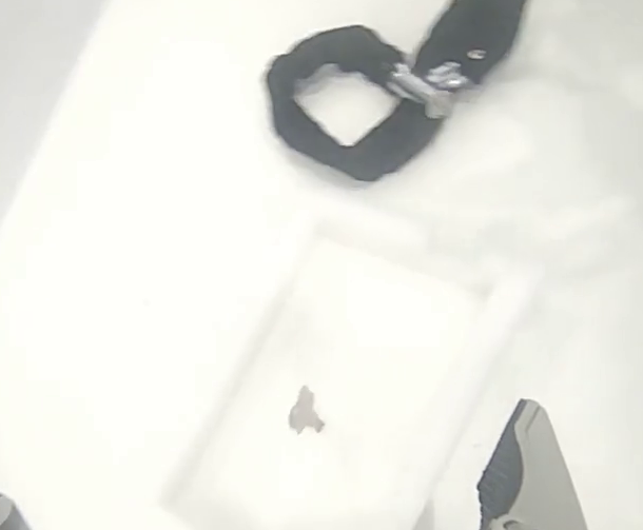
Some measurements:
Camera-to-point column 257, row 288 range, in cm? Format: JSON
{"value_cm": 37.5}

How much extra distance from the camera does point column 473, row 11 have compared with point column 605, row 349, in cm? Format: JSON
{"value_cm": 9.7}

Estimate the distance from the camera to point column 363, row 392. [cm] Format: JSON
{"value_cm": 32.2}

whats closer to the camera point column 542, row 144 or point column 356, row 19
Format: JSON
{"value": "point column 542, row 144"}

How far from the camera would you say point column 199, row 223 is, in cm? Format: JSON
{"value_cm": 41.1}

